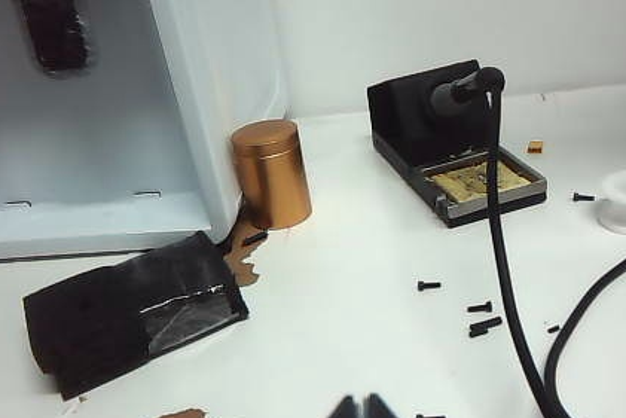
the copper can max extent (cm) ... 7.5
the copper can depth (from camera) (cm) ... 44.6
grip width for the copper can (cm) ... 4.4
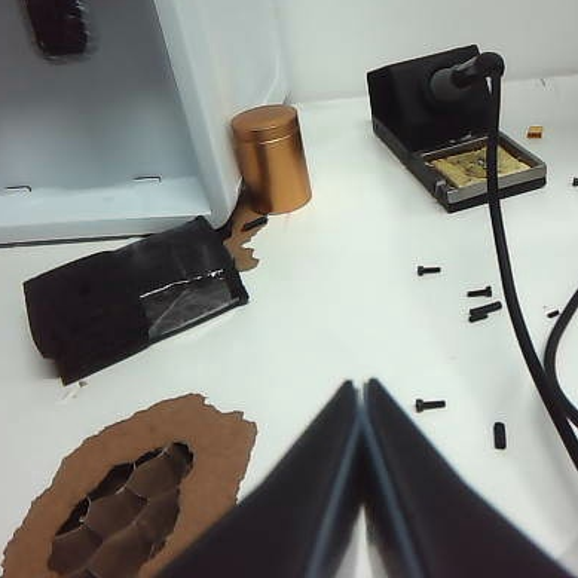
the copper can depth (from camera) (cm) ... 44.7
